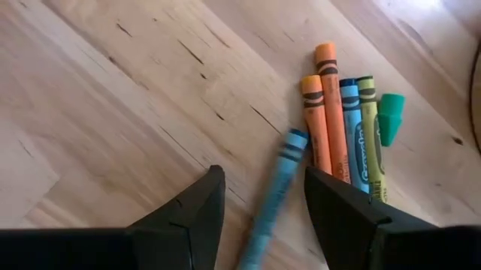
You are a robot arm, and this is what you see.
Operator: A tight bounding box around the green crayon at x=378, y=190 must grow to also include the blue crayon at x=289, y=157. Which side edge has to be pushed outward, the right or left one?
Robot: Left.
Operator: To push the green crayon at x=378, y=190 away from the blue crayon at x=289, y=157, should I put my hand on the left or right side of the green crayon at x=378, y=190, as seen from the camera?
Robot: Left.
